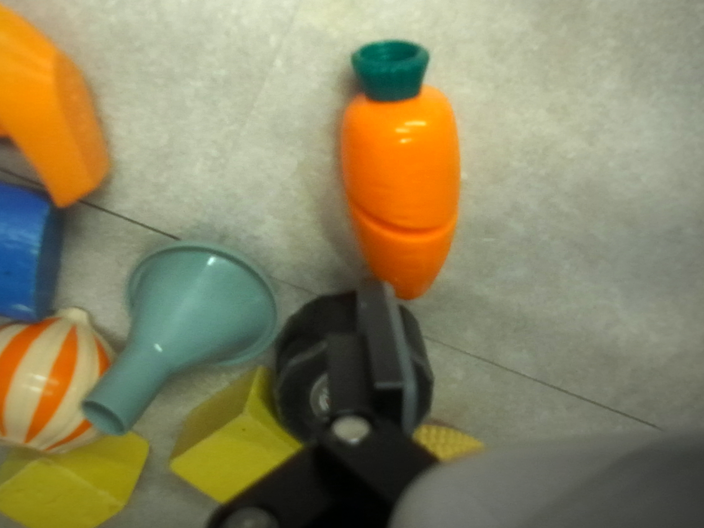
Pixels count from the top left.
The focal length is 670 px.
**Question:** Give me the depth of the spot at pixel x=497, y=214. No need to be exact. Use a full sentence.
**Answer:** The depth of the spot at pixel x=497, y=214 is 9 inches.

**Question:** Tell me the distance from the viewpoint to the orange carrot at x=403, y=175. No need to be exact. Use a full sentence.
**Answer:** From where the picture was taken, the orange carrot at x=403, y=175 is about 7 inches away.

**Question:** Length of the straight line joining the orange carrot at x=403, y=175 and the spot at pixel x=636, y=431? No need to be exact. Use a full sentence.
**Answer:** As the crow flies, the orange carrot at x=403, y=175 to the spot at pixel x=636, y=431 is 7 inches.

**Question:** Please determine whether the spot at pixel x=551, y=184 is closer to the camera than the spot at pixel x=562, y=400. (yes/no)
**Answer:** Yes

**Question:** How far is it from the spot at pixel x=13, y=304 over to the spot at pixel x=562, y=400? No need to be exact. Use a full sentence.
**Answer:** The spot at pixel x=562, y=400 lies at a distance from the spot at pixel x=13, y=304 of about 8 inches.

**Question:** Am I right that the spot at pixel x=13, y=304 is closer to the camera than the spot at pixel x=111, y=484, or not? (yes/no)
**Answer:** Yes

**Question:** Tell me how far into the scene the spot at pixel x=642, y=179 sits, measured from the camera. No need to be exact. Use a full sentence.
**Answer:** The distance from the camera to the spot at pixel x=642, y=179 comes out to 9 inches.

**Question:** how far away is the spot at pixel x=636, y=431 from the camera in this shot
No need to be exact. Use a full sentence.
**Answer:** The camera is separated from the spot at pixel x=636, y=431 by 12 inches.

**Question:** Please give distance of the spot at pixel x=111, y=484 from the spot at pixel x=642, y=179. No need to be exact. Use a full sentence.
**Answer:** Measured in 3D, the distance from the spot at pixel x=111, y=484 to the spot at pixel x=642, y=179 is 9 inches.

